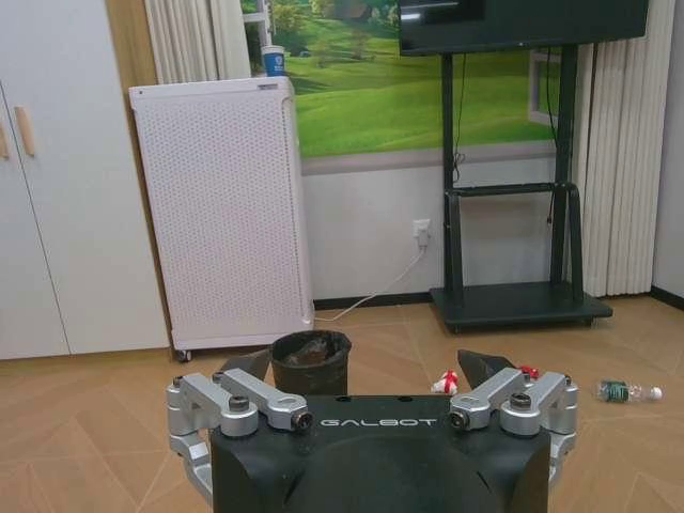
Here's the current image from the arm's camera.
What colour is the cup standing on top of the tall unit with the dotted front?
Mostly blue
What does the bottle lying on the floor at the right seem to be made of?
It seems to be made of clear plastic.
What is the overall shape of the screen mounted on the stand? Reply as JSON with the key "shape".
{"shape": "rectangular"}
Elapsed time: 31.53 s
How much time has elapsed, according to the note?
The elapsed time is 31.53 s.
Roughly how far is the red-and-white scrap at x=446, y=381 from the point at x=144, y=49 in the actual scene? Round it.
Just about 1.7 m.
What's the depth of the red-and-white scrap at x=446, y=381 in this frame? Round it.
Roughly 1.4 m.
